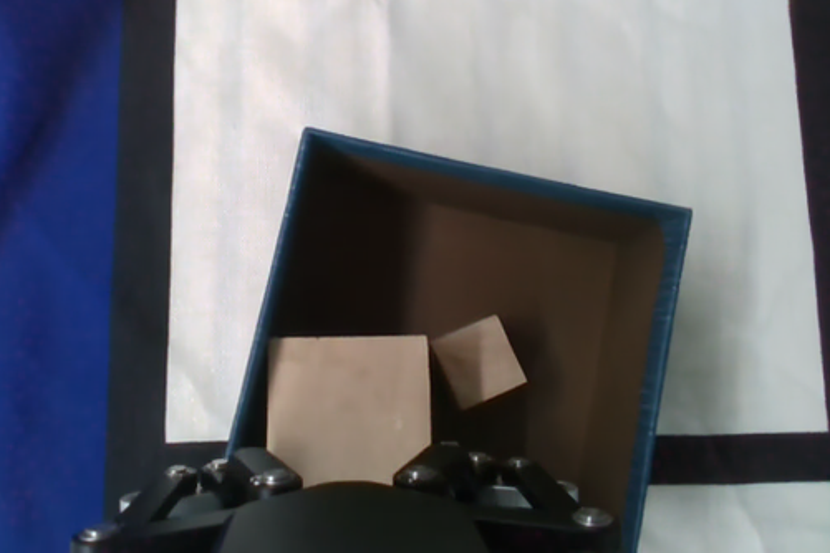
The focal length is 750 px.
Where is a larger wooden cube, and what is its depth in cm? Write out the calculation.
Position in the image: (347, 408)
Edges: (266, 411), (429, 408)
Apparent size = √((429 - 266)² + (411 - 408)²) = 163 px
Actual size ≈ 5.9 cm
Distance = focal length × actual size / apparent size = 750 × 5.9 / 163 = 27.1 cm
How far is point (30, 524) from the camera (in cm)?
32.3
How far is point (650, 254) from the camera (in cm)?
29.7
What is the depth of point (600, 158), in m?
0.351
